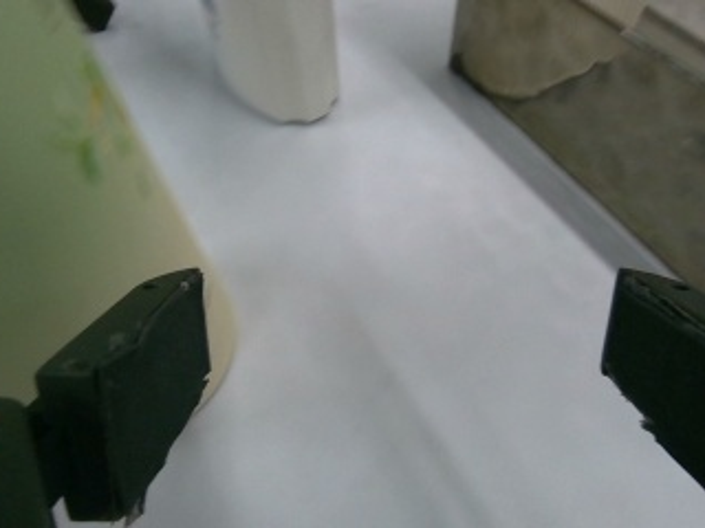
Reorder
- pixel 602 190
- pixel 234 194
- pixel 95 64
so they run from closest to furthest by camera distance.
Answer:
pixel 95 64
pixel 602 190
pixel 234 194

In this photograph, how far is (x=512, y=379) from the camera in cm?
18.5

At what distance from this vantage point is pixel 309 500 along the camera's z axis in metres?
0.166

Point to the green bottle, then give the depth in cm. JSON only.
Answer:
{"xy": [5, 188], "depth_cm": 8.3}

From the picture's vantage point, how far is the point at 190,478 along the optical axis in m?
0.171

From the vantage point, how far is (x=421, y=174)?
24.0cm

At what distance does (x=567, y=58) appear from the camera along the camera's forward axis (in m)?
0.200

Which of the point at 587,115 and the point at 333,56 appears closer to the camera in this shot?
the point at 587,115

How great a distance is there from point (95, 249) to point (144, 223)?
0.016 m

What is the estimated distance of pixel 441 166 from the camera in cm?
24.3

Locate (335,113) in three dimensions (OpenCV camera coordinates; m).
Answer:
(-0.009, -0.084, 0.266)

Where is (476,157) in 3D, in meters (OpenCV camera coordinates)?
(0.064, -0.055, 0.245)

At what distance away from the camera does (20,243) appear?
0.089m

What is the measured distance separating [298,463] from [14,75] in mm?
144

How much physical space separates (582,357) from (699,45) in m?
0.230

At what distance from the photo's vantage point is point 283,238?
0.734 feet

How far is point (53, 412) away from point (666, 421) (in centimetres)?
9.2

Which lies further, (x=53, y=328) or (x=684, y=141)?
(x=684, y=141)
